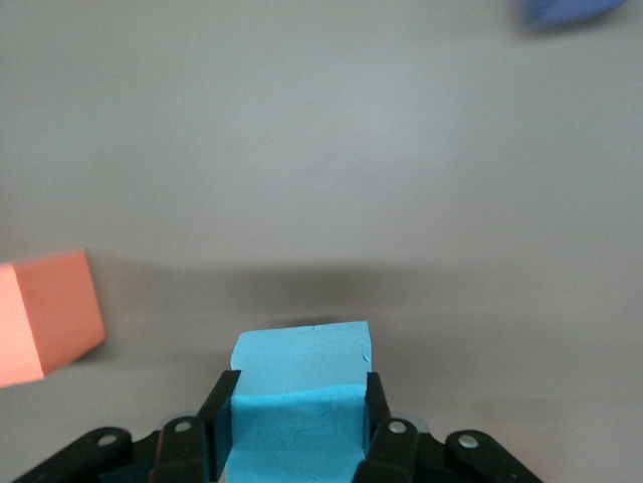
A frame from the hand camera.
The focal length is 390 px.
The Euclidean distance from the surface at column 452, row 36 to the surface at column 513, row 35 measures 3.8cm.
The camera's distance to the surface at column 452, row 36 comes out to 23.8cm.
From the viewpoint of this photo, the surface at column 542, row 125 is 24.4cm away.
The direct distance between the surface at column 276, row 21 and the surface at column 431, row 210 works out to 15.2cm.
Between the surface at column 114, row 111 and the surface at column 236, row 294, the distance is 14.1cm.
